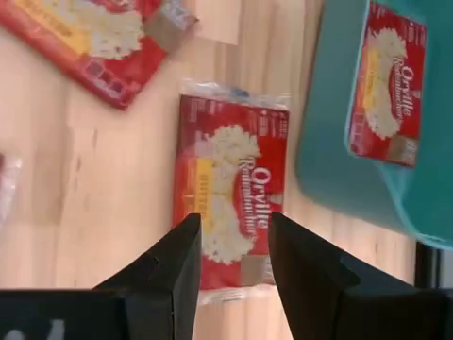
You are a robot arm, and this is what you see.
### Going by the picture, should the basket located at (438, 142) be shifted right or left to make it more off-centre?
right

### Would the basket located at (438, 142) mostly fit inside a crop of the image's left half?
no

